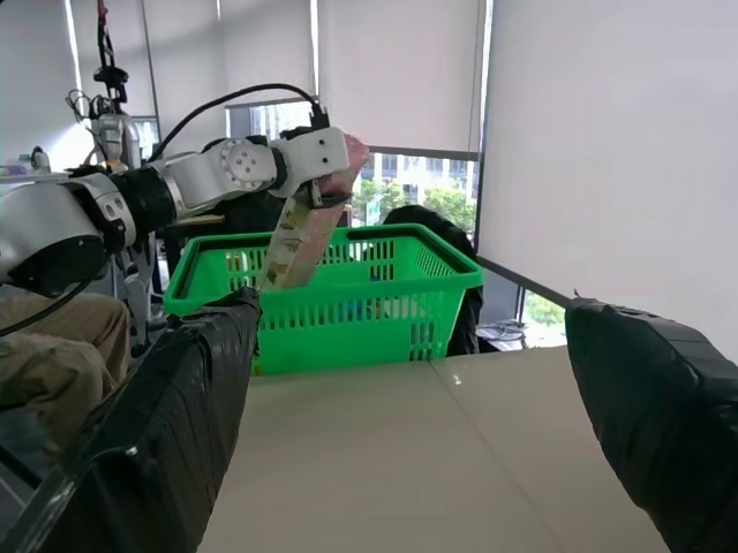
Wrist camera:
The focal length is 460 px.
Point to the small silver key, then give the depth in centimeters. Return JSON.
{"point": null, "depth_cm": null}
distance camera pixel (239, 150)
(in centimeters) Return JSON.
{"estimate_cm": 42.0}
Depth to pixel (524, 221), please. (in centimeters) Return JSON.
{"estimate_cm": 113.5}
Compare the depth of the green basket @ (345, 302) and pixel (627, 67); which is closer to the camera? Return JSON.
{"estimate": "green basket @ (345, 302)"}
